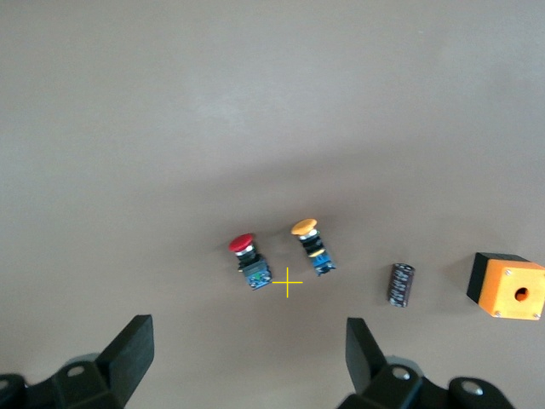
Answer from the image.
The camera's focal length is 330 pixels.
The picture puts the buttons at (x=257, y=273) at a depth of 48.6 centimetres.
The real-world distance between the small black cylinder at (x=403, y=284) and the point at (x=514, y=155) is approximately 25.2 centimetres.
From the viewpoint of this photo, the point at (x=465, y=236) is 50.9 centimetres away.
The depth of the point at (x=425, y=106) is 46.4 centimetres.
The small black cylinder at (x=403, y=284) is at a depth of 49.5 centimetres.
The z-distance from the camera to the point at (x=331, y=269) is 51.6 centimetres.
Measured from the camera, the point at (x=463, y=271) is 52.2 centimetres away.
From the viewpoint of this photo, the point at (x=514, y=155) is 48.3 centimetres away.
